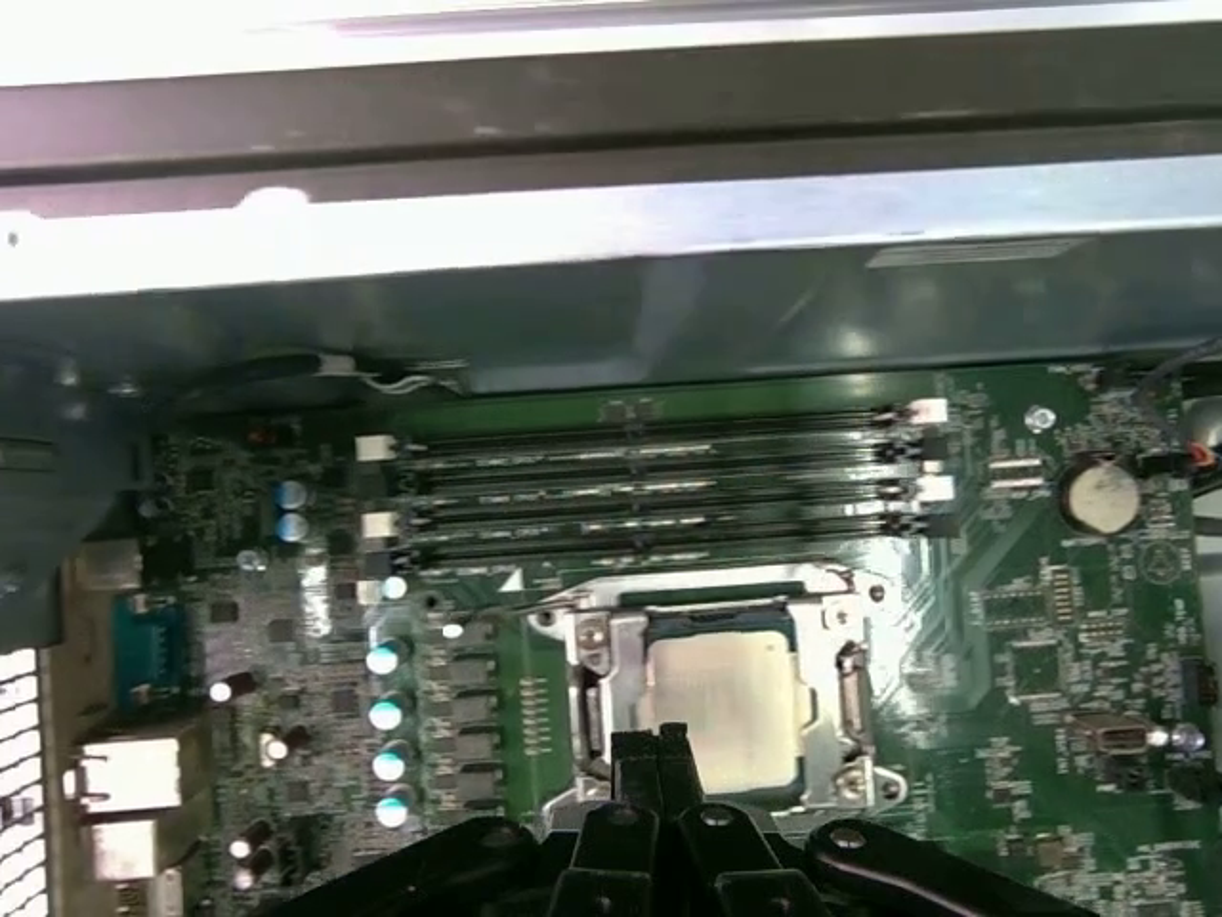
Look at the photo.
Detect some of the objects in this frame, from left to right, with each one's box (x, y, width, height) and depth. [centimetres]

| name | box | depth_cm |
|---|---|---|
| green computer motherboard | [137, 365, 1085, 552] | 21.6 |
| blue silver capacitor | [273, 480, 36, 30] | 20.5 |
| blue silver capacitor | [275, 512, 34, 31] | 20.5 |
| blue silver capacitor | [365, 640, 40, 36] | 20.4 |
| blue silver capacitor | [367, 693, 40, 39] | 20.4 |
| blue silver capacitor | [372, 741, 39, 42] | 20.3 |
| blue silver capacitor | [374, 785, 37, 44] | 20.3 |
| black RAM slot | [407, 445, 487, 44] | 21.4 |
| black RAM slot | [409, 508, 485, 44] | 21.4 |
| black RAM slot | [411, 516, 513, 55] | 21.5 |
| black RAM slot | [411, 493, 435, 53] | 21.5 |
| black RAM slot | [412, 480, 501, 51] | 21.3 |
| black RAM slot | [416, 453, 502, 51] | 21.5 |
| silver CPU processor | [531, 564, 376, 265] | 20.7 |

